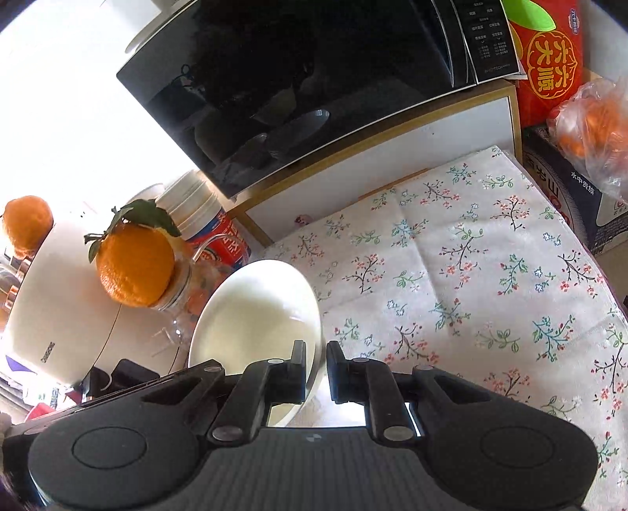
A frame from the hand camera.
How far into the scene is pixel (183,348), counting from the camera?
Around 412 millimetres.

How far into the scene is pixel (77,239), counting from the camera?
Around 308 millimetres.

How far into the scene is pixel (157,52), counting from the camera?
Around 209 millimetres.

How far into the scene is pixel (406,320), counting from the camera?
Around 289 millimetres.

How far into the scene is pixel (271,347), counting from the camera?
Around 184 millimetres.

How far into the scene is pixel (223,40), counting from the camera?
Around 219 millimetres.

